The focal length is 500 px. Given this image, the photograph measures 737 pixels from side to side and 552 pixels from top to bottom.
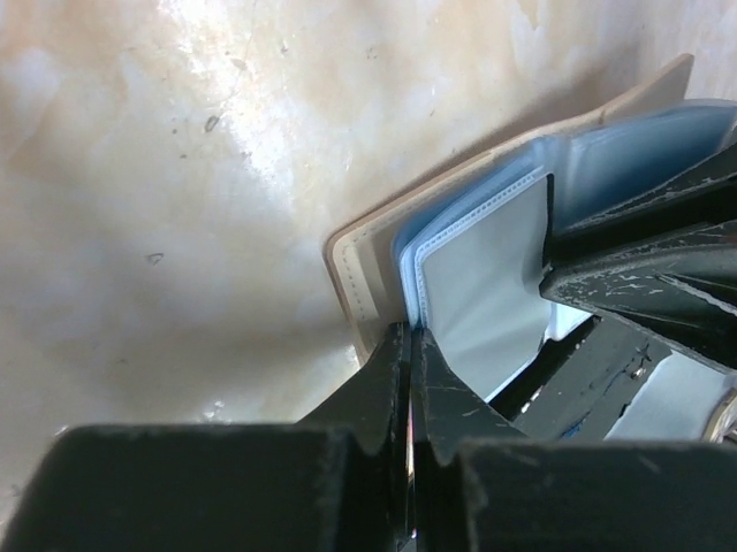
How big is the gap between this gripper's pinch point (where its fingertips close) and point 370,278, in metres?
0.03

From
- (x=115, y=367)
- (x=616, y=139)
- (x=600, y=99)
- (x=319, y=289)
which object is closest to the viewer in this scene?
(x=115, y=367)

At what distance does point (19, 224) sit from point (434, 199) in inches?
3.69

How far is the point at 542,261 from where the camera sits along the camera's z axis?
0.17m

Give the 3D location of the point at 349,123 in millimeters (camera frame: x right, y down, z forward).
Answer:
(-4, -36, 118)

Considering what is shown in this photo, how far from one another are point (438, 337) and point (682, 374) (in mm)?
376

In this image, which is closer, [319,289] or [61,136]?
[61,136]

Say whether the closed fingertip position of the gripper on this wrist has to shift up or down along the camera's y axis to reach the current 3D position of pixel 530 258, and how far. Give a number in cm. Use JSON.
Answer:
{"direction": "up", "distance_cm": 2.5}

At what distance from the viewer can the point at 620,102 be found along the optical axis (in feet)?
0.58

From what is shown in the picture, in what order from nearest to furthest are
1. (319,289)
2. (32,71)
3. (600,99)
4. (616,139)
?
(32,71)
(319,289)
(616,139)
(600,99)

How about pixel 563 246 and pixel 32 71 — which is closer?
pixel 32 71

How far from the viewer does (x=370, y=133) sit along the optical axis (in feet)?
0.41

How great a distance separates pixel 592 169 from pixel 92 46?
0.14 metres

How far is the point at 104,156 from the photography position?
9.0cm

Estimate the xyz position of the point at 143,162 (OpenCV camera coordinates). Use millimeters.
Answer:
(-41, -21, 94)

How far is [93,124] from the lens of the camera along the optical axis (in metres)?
0.09

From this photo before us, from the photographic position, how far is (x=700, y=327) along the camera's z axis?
6.57 inches

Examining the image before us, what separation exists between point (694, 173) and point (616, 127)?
0.097 feet

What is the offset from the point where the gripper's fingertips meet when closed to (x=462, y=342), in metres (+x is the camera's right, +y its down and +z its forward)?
(0.018, 0.002, 0.012)

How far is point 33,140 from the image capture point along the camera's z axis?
0.274ft

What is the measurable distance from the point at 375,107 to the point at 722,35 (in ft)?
0.73

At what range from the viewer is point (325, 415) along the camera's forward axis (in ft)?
0.27

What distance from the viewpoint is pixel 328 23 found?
10.6 centimetres

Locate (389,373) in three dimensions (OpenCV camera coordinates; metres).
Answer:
(0.005, 0.020, 0.102)

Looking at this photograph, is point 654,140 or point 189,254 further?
point 654,140

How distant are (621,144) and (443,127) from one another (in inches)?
2.57

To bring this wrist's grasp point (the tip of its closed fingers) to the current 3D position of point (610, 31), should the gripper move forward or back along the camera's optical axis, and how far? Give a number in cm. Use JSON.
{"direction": "forward", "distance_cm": 2.3}
